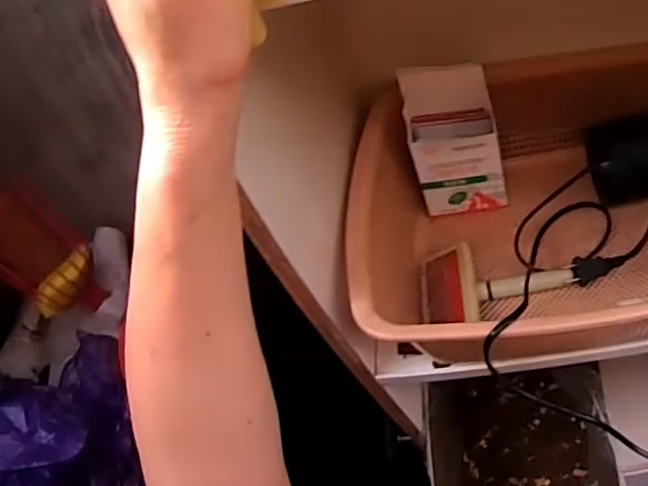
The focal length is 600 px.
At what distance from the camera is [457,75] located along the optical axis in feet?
1.65

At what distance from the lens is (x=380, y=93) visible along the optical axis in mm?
536

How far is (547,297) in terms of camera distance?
49.0 cm

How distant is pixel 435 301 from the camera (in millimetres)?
515

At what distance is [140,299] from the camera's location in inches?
10.62

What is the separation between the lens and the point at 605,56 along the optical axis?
1.603 feet

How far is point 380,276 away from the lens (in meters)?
0.48

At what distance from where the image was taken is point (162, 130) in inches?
8.86

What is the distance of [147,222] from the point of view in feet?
0.82
